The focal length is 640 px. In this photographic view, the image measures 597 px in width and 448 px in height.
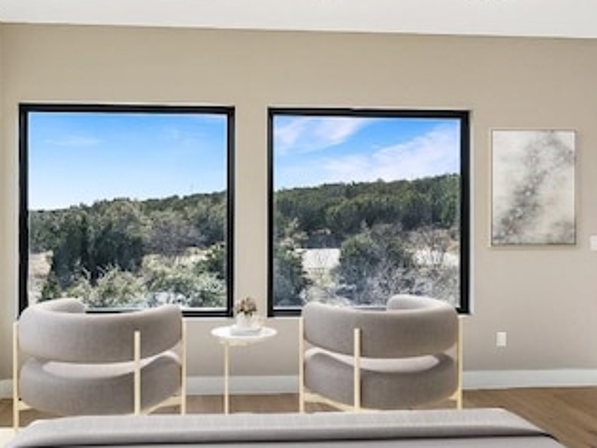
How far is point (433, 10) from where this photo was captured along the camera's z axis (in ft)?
13.8

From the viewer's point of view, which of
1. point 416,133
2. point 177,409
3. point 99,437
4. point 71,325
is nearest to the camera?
point 99,437

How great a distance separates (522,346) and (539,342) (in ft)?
0.45

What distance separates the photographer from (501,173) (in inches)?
193

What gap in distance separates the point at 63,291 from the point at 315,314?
2.06m

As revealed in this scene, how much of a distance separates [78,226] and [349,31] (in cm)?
243

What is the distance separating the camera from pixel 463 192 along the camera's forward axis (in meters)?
4.98

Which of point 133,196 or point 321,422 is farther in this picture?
point 133,196

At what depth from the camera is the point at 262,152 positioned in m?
4.60

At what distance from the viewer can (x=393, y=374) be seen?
3430 millimetres

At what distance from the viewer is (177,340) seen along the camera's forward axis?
135 inches

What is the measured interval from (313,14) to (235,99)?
2.67 ft

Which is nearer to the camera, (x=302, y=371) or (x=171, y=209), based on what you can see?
(x=302, y=371)

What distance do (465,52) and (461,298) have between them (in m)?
1.85

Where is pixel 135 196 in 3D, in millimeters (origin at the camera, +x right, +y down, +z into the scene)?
(-1200, -203, 4620)

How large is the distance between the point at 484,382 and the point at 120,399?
2.85 meters

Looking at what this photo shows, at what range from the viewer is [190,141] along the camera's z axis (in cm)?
465

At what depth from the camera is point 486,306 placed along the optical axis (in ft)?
16.1

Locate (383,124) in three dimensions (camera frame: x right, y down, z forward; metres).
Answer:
(0.64, -0.76, 4.90)

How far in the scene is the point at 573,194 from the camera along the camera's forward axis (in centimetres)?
499

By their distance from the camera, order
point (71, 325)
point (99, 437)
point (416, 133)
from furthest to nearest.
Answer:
point (416, 133) → point (71, 325) → point (99, 437)

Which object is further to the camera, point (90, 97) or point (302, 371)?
point (90, 97)

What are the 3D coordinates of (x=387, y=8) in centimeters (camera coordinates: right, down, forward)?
(57, -139, 415)
